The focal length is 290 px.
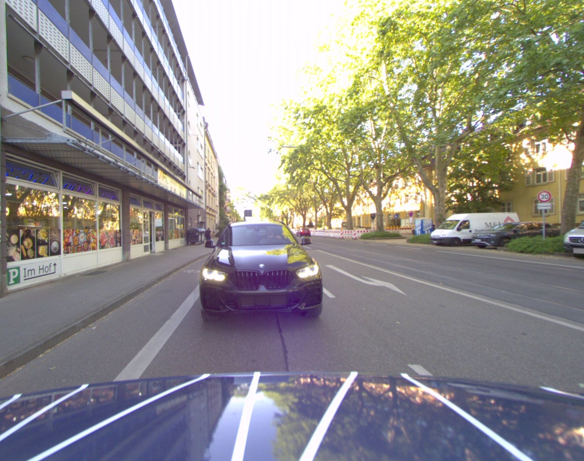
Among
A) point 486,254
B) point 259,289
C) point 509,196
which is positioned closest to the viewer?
point 259,289

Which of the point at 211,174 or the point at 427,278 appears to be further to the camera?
the point at 211,174

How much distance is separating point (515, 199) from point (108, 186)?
37.5 metres

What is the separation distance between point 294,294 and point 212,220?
4075 cm

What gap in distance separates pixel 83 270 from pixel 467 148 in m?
36.3

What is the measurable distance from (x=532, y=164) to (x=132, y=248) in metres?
36.4

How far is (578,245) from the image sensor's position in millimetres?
13569

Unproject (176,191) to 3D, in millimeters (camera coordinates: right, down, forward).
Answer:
(-6386, -2130, 14878)

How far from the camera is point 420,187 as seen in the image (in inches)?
1892

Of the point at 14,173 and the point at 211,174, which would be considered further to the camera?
the point at 211,174

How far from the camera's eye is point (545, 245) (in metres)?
15.9

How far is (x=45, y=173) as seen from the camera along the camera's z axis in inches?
259

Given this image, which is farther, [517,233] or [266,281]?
[517,233]

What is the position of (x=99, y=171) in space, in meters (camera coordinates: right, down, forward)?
(-5.55, -1.67, 7.55)

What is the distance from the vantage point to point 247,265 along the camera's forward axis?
4518 millimetres

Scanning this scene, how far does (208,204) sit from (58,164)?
3236cm

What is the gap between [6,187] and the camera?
541 centimetres

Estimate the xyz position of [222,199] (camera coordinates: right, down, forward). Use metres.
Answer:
(-14.60, -6.42, 56.88)

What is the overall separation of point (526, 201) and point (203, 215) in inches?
1328

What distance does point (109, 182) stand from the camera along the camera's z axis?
9.36 meters

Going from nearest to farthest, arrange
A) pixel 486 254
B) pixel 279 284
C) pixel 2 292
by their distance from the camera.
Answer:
pixel 279 284 < pixel 2 292 < pixel 486 254

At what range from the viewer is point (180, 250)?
1903 centimetres

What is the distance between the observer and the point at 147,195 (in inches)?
525
